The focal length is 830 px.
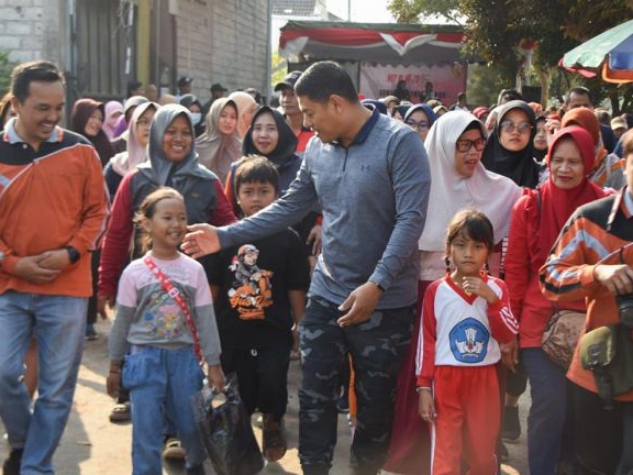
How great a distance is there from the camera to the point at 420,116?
7205 millimetres

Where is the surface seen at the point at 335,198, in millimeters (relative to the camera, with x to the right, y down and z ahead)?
(93, -189, 4009)

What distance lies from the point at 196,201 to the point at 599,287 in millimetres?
2586

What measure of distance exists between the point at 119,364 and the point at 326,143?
151cm

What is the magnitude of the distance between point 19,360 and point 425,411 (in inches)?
80.1

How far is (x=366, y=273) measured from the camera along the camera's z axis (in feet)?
13.1

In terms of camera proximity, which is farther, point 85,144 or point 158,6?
point 158,6

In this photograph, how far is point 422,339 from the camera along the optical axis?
4097mm

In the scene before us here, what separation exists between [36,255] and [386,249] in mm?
1753

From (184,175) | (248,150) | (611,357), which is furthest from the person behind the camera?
(248,150)

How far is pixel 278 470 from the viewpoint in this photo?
473cm

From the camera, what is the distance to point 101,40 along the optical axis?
14733 millimetres

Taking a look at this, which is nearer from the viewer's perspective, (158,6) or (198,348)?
(198,348)

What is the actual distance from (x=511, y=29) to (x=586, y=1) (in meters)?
3.50

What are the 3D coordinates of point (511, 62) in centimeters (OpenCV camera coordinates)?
(612, -550, 2606)

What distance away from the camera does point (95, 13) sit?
47.3 feet

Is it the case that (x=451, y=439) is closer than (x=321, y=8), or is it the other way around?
(x=451, y=439)

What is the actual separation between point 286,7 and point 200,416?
233 feet

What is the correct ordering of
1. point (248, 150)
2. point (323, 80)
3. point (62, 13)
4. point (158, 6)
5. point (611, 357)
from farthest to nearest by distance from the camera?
point (158, 6) > point (62, 13) > point (248, 150) > point (323, 80) > point (611, 357)

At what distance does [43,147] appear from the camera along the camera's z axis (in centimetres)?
420

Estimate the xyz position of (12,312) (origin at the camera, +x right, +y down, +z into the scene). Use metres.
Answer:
(-1.53, 0.38, 4.16)

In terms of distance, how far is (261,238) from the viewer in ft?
14.6

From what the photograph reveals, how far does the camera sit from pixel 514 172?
5646 millimetres
